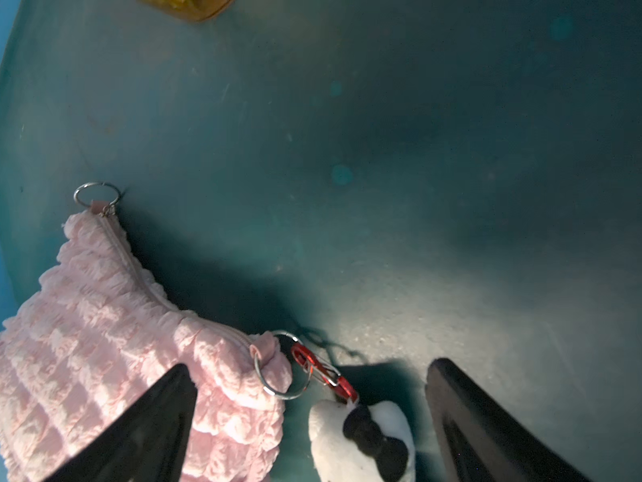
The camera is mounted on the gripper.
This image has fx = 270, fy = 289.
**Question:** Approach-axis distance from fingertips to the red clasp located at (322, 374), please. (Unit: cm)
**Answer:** The approach-axis offset between the TCP and the red clasp located at (322, 374) is 5.4 cm.

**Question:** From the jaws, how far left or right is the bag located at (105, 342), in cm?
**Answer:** With respect to the gripper tips, the lateral displacement of the bag located at (105, 342) is 14.5 cm left.

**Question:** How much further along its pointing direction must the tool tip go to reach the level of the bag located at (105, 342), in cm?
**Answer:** In the gripper's forward direction, the gap from the tips to the bag located at (105, 342) measures 7.8 cm.

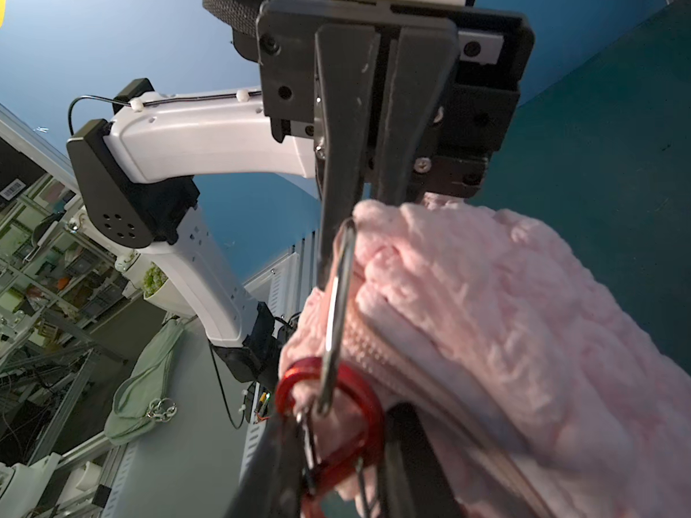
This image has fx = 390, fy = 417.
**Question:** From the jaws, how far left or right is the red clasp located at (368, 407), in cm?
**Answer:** With respect to the gripper tips, the lateral displacement of the red clasp located at (368, 407) is 0.9 cm right.

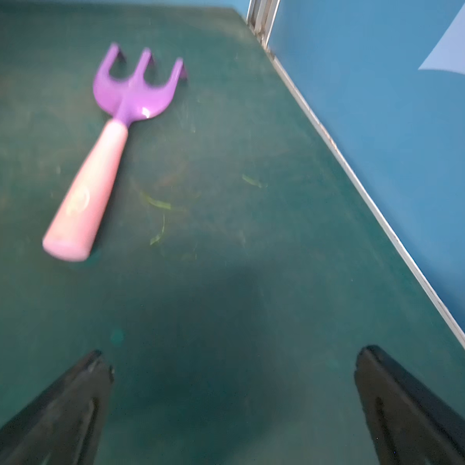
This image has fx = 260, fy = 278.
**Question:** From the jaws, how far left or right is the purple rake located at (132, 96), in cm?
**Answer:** With respect to the gripper tips, the lateral displacement of the purple rake located at (132, 96) is 8.8 cm left.

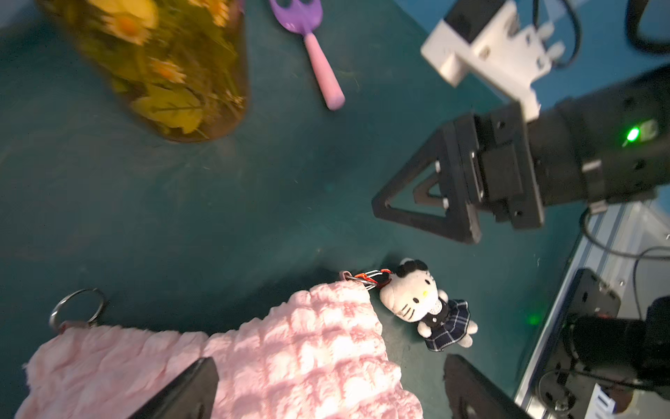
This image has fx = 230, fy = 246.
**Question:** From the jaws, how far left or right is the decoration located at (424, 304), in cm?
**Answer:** With respect to the gripper tips, the lateral displacement of the decoration located at (424, 304) is 9.8 cm right.

